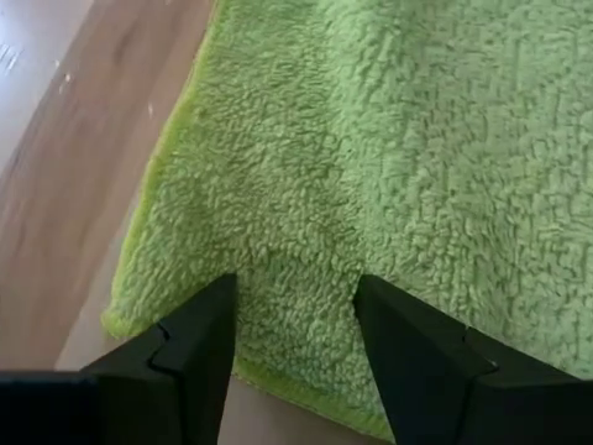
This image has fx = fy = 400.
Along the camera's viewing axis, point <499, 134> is 11.5 cm out.
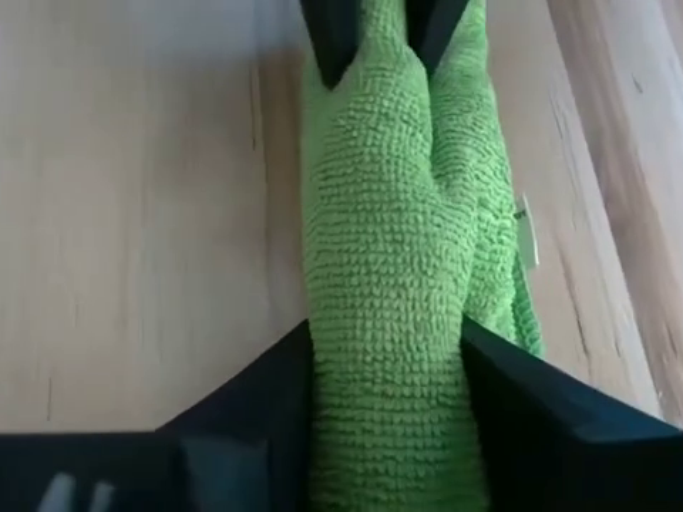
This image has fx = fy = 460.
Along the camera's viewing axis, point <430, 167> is 9.6 cm out.
